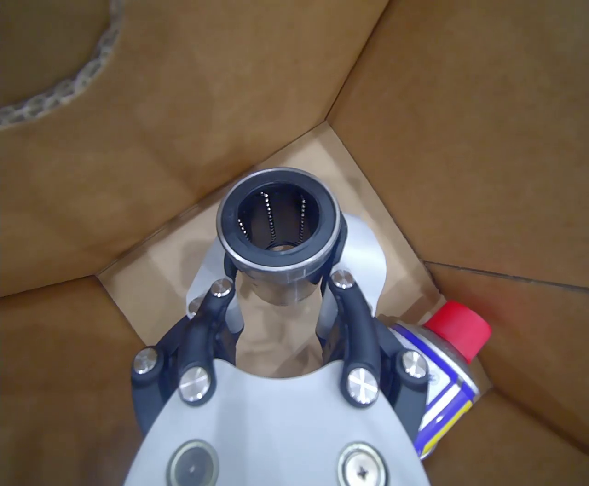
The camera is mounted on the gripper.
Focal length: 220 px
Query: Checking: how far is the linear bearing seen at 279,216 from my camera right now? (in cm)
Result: Around 11.9 centimetres
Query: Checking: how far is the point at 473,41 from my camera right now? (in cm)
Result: Around 6.3 centimetres
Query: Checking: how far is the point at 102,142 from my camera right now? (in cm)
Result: Around 6.7 centimetres
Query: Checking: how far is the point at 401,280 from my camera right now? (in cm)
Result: Around 18.2 centimetres
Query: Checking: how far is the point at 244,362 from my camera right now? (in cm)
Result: Around 17.0 centimetres
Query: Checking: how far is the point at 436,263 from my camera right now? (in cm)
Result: Around 16.0 centimetres
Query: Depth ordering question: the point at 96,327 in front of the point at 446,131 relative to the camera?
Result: No
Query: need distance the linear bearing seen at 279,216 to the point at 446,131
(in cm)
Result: Around 8.8 centimetres
